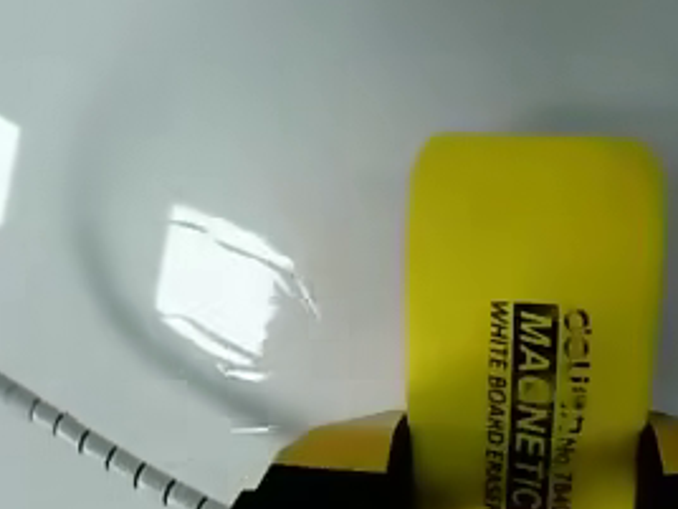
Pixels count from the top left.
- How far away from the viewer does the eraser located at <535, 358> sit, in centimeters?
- The distance from the camera to the eraser located at <535, 358> is 8.6 cm.
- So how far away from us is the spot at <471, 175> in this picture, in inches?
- Relative to the camera, the spot at <471, 175> sits at a depth of 3.5 in.
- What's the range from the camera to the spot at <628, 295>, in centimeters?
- From where the picture was taken, the spot at <628, 295> is about 8.0 cm away.
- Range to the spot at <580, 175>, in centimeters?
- The camera is separated from the spot at <580, 175> by 8.2 cm.
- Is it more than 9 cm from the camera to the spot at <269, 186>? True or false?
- true
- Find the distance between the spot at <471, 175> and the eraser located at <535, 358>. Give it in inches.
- The eraser located at <535, 358> lies at a distance from the spot at <471, 175> of about 1.3 in.
